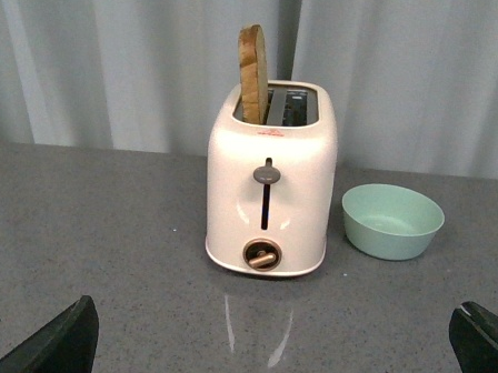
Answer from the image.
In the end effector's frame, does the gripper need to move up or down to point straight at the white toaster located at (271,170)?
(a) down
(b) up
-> (a) down
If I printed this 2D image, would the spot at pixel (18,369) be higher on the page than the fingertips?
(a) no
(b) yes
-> (a) no
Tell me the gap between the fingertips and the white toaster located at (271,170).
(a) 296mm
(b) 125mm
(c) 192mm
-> (a) 296mm
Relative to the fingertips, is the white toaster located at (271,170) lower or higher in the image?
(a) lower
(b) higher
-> (b) higher
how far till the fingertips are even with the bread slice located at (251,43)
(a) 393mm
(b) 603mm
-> (a) 393mm
